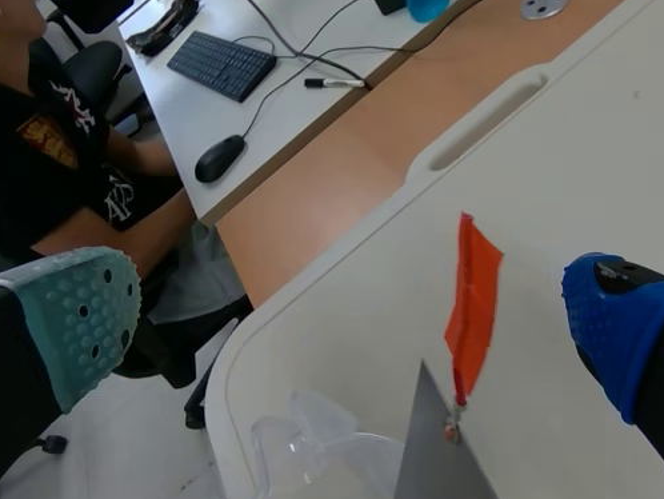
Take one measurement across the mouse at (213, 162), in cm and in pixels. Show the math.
Actual size ≈ 10.2 cm
Endpoints: (198, 179), (240, 136)
Apparent size = sqrt((240 - 198)^2 + (179 - 136)^2) = 60 px
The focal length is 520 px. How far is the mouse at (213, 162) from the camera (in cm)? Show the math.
Distance = focal length * actual size / apparent size = 520 * 10.2 / 60 = 88.4 cm
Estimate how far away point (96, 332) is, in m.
0.10
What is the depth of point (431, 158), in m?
0.38
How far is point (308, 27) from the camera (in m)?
1.02
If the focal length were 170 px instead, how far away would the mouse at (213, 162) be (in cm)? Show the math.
Distance = focal length * actual size / apparent size = 170 * 10.2 / 60 = 28.9 cm
